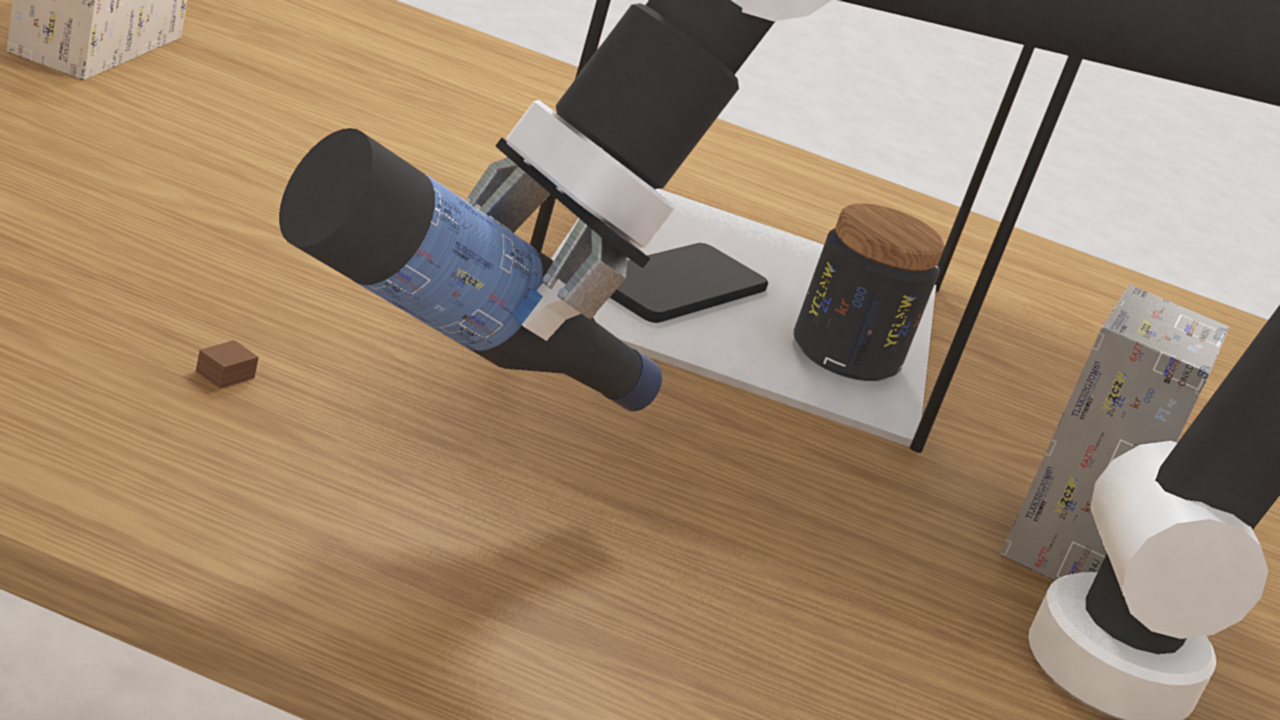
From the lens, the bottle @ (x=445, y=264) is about 800 millimetres away.
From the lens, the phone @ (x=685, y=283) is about 1223 millimetres away.
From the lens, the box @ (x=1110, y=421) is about 982 millimetres away.
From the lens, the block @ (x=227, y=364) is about 956 millimetres away.
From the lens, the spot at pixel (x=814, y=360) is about 1184 millimetres away.
